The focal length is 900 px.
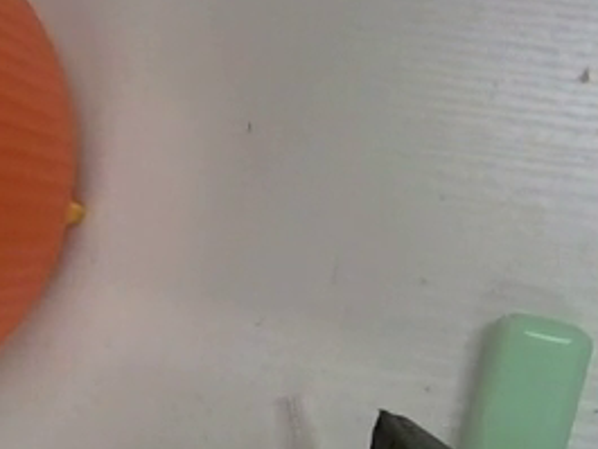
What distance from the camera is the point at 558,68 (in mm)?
239

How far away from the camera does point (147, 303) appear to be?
10.16 inches

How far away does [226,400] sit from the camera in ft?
0.824

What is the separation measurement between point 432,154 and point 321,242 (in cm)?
3.7

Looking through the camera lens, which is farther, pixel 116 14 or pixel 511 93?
pixel 116 14

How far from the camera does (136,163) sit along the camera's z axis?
10.31 inches

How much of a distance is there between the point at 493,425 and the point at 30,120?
5.35 inches

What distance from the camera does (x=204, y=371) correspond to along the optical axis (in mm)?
253

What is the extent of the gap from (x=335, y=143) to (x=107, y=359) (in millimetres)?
91

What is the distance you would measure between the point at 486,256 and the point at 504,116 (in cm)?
3.6

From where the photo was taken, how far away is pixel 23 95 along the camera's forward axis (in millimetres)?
213

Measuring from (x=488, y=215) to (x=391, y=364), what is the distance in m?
0.047

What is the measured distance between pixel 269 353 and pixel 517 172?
0.081 metres

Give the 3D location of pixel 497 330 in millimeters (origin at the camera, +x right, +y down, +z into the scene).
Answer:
(49, 27, 228)

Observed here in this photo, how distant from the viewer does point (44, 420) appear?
26.3 cm

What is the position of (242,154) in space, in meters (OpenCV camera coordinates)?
(-0.016, -0.019, 0.255)

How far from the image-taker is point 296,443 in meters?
0.246

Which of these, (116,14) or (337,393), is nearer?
(337,393)

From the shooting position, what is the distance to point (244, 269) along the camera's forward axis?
9.96 inches

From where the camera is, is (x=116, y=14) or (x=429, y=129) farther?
(x=116, y=14)

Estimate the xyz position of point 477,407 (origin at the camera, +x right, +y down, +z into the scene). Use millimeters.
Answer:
(45, 47, 229)
